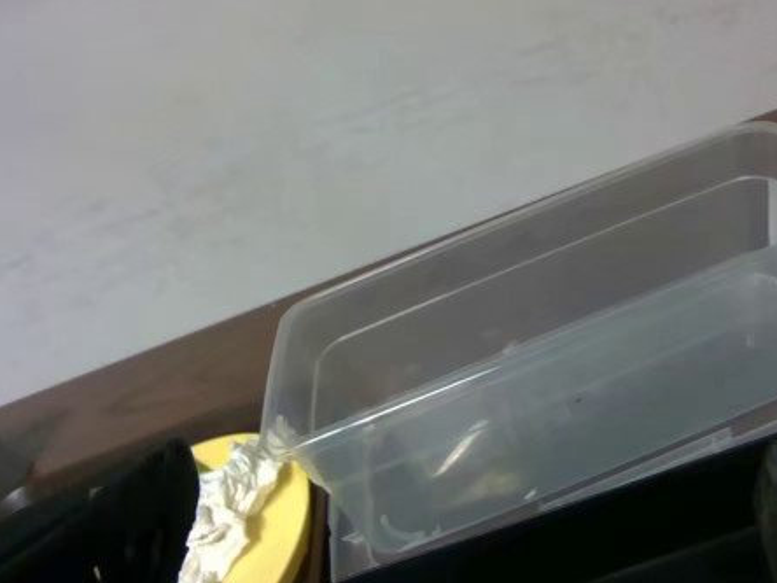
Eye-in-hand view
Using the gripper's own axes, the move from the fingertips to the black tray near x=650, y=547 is 8 cm right, 14 cm down and 11 cm forward.
